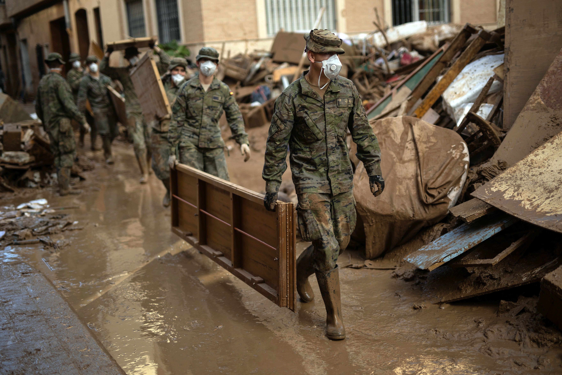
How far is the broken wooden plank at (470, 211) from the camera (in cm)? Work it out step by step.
Opposite edges: (450, 210), (496, 208)
Physical size ≈ 35.5 cm
Apparent size = sqrt((496 - 450)^2 + (210 - 208)^2) = 46 px
Focal length ≈ 470 px
Distance from the camera = focal length * physical size / apparent size = 470 * 35.5 / 46 = 362.7 cm
